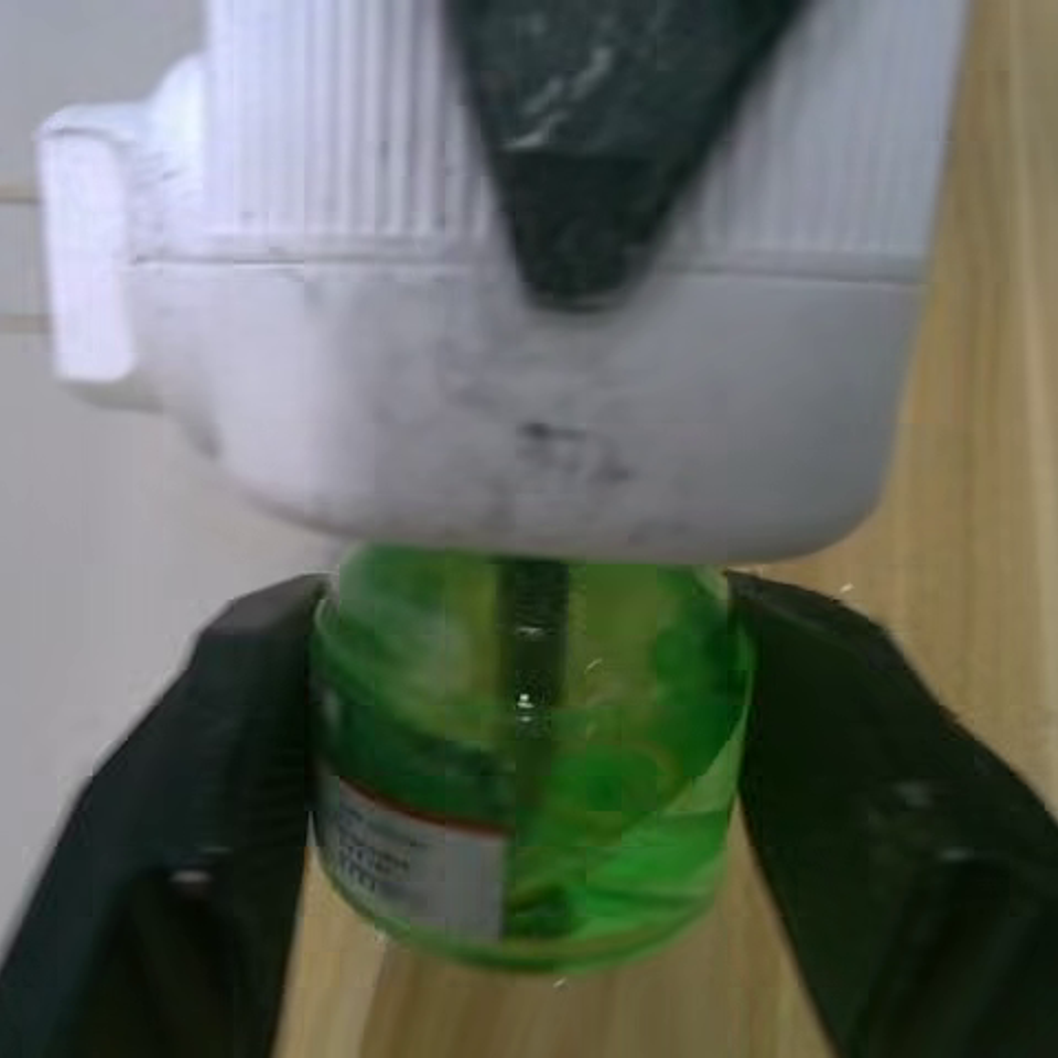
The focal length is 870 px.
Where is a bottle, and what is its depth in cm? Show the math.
Position in the image: (530, 717)
Endpoints: (317, 749), (737, 779)
Size in the image = √((737 − 317)² + (779 − 749)²) = 421 px
True size ≈ 3.7 cm
Distance = focal length × true size ÷ size in the image = 870 × 3.7 ÷ 421 = 7.6 cm
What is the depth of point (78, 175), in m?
0.062
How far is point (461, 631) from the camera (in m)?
0.072
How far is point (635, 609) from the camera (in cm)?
7.2
